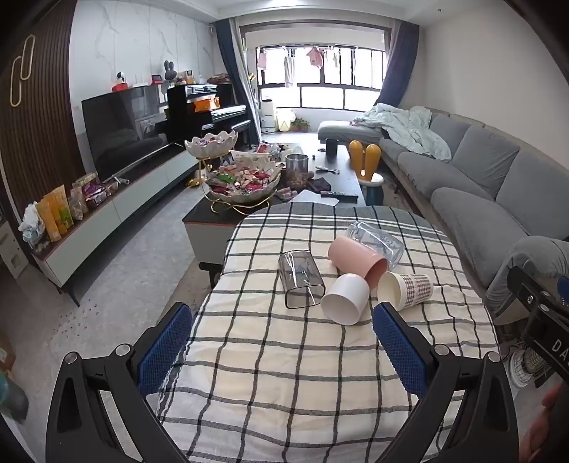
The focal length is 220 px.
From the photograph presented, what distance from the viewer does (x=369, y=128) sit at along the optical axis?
225.1 centimetres

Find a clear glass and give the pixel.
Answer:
(377, 242)

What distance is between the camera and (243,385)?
25.5cm

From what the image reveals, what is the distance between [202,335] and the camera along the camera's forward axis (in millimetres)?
319

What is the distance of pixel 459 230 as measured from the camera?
75.9cm

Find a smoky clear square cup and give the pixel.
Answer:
(301, 280)

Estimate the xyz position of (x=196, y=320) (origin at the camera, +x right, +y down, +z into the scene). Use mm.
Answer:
(-149, 136, 345)

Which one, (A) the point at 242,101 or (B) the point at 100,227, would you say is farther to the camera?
(A) the point at 242,101

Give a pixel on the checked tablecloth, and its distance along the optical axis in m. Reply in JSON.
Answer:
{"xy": [285, 356], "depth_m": 0.293}

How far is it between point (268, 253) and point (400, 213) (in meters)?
0.419

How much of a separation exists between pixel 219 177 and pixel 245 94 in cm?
288.9

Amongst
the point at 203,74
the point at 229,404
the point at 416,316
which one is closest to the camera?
the point at 229,404

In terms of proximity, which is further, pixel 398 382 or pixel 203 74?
pixel 203 74

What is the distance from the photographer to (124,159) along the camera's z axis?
144.3 cm

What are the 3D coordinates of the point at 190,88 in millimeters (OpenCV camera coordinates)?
(-1035, -1732, 1872)

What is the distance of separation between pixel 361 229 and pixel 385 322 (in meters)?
0.370

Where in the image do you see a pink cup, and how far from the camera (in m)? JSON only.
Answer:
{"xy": [357, 258], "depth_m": 0.369}

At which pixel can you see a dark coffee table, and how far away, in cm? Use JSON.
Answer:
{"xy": [341, 178], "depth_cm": 103.7}

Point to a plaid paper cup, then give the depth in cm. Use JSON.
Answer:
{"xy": [405, 287], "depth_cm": 30.6}

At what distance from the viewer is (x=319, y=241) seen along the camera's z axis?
0.505 m

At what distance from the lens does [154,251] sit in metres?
1.272

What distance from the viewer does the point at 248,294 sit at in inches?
15.37

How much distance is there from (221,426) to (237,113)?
317.4cm
